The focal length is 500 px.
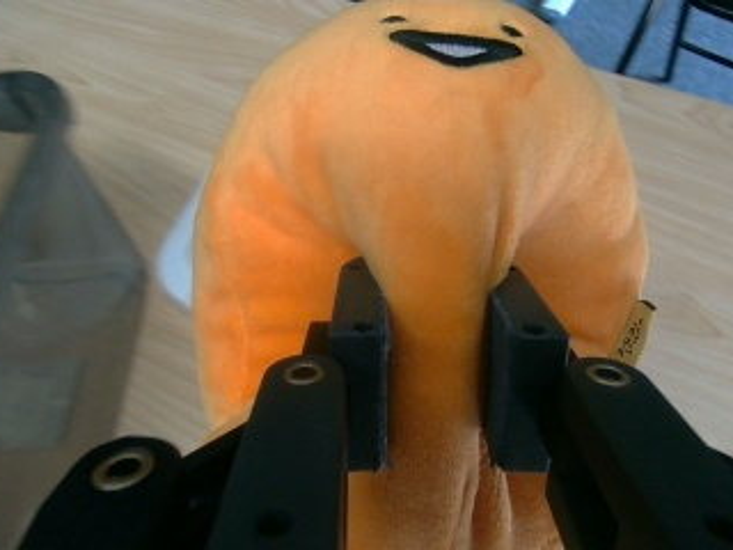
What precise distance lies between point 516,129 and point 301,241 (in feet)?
0.160

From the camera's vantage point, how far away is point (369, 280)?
0.096 m

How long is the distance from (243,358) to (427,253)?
0.178 feet

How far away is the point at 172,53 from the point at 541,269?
1.420 feet

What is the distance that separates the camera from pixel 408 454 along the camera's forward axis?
0.297 feet

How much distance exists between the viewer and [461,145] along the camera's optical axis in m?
0.087

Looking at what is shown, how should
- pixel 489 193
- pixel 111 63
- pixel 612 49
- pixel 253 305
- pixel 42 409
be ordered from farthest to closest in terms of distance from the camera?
pixel 612 49, pixel 111 63, pixel 42 409, pixel 253 305, pixel 489 193

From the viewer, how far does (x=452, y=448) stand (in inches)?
3.54

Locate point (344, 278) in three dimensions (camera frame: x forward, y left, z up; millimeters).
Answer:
(97, 4, -1)

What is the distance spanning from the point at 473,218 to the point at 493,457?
42 mm

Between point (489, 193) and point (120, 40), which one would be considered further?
point (120, 40)

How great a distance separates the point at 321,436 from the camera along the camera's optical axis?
2.40 inches

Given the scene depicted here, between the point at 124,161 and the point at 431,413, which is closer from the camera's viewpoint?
the point at 431,413

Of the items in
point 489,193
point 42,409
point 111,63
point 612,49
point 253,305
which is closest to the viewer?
point 489,193

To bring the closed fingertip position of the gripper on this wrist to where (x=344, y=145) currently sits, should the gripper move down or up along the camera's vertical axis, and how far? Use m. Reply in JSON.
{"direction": "up", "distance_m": 0.030}

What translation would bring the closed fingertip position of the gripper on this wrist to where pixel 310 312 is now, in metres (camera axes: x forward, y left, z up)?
(0.001, 0.024, -0.002)

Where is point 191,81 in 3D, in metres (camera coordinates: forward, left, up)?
(0.420, 0.147, 0.163)

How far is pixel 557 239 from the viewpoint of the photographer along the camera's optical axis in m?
0.114

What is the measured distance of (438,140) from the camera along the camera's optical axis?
0.285ft

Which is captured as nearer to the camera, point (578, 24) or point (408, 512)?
point (408, 512)

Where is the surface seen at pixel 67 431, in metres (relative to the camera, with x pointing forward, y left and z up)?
(0.273, 0.163, -0.086)

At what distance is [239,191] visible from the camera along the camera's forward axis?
0.105m

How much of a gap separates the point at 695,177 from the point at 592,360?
31.5 centimetres

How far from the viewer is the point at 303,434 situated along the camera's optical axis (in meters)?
0.061

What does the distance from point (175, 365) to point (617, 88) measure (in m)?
0.365

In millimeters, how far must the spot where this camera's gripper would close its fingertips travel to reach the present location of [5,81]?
230

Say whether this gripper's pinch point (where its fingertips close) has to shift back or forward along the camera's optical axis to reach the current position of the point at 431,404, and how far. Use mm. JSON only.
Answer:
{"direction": "back", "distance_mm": 22}
